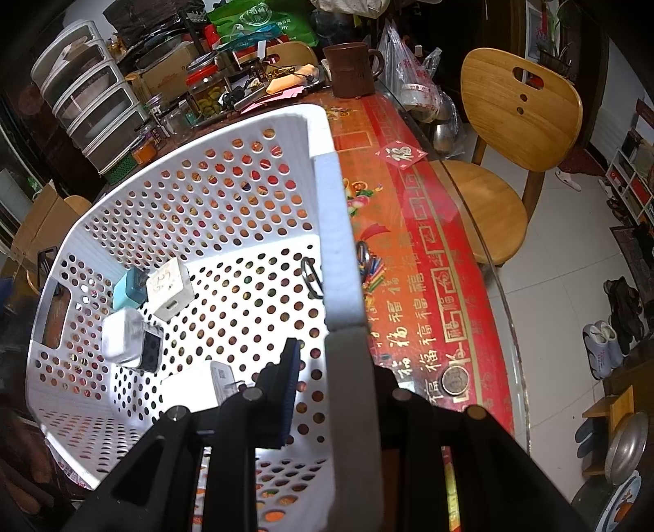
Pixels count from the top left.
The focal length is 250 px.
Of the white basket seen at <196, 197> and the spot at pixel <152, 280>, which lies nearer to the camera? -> The white basket seen at <196, 197> is closest.
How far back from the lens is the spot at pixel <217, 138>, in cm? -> The depth is 14.5 cm.
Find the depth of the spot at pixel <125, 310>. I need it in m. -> Looks like 0.171 m.
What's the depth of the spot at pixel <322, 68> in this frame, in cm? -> Roughly 46.9 cm.
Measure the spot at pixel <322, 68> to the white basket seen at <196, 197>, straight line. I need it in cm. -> About 55.8 cm apart.
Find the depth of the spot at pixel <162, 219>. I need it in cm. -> I'd estimate 19.5 cm.
